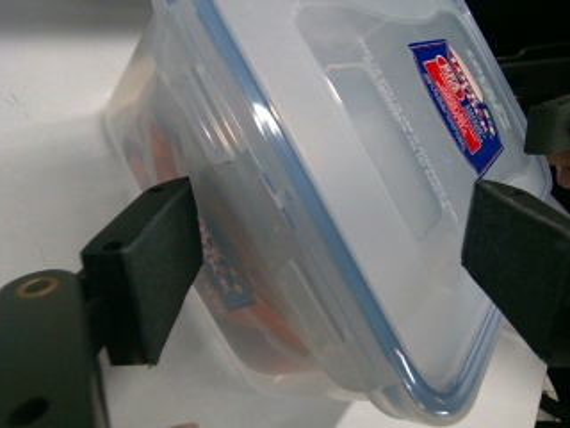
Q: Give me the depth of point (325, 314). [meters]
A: 0.080
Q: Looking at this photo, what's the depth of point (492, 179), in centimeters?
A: 13.6
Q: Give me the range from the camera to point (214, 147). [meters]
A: 0.081
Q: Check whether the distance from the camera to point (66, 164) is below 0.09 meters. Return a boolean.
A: false
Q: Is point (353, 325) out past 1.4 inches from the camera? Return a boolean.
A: true
